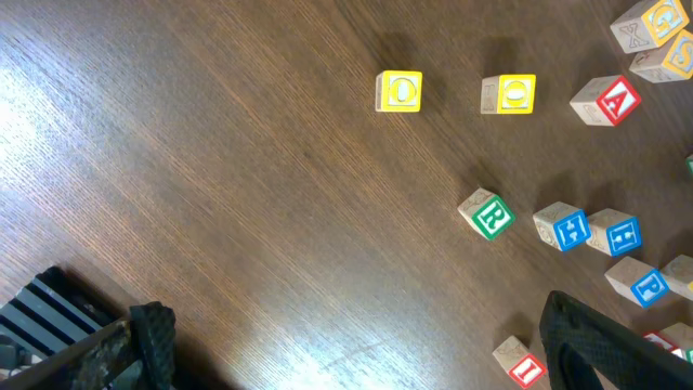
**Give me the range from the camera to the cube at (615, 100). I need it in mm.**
287 mm

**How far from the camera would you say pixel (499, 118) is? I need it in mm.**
313 mm

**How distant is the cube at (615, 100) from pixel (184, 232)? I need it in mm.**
383 mm

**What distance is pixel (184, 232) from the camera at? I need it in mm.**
311 mm

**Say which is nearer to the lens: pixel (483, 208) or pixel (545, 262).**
pixel (483, 208)

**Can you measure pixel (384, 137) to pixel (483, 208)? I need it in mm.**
104 mm

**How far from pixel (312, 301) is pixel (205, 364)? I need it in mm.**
123 mm

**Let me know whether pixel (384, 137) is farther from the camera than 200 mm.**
yes

